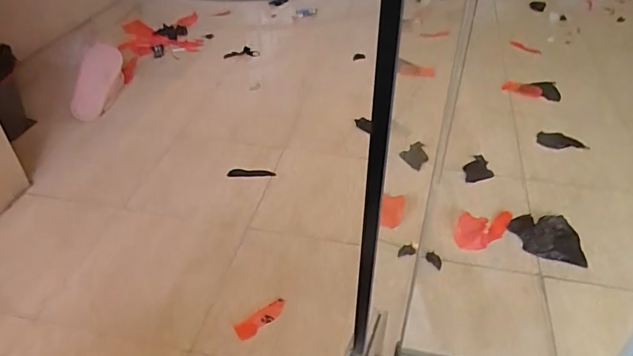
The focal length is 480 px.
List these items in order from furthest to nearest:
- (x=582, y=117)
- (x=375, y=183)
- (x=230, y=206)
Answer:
(x=582, y=117) > (x=230, y=206) > (x=375, y=183)

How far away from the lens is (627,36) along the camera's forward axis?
170.8 cm

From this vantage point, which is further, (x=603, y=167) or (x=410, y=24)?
(x=410, y=24)

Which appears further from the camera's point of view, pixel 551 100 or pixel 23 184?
pixel 551 100

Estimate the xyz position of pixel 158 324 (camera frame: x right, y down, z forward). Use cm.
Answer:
(-27.2, 25.2, 82.5)

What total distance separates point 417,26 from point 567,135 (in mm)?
664

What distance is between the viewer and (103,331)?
0.82 metres

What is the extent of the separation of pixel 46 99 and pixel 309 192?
2.986ft

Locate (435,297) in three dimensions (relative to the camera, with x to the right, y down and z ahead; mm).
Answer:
(220, 222, 891)

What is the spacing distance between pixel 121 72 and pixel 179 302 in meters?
0.95

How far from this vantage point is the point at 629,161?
1144 mm

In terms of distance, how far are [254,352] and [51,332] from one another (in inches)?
14.20

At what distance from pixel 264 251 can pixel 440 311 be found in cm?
35.4

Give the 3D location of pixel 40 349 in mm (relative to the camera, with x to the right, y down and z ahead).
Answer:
(-458, 285, 795)

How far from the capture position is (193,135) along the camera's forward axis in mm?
1361

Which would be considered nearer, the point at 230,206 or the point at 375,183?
the point at 375,183

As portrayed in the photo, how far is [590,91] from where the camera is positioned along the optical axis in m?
1.42

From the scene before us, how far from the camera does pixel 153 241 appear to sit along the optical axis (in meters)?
1.00

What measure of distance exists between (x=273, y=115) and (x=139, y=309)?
0.67 metres

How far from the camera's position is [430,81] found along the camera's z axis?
148.4cm

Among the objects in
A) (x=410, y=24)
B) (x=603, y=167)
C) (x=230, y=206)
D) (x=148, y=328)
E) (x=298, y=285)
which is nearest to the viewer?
(x=148, y=328)

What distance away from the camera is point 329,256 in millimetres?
966

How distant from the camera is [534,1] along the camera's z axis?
188.6 centimetres
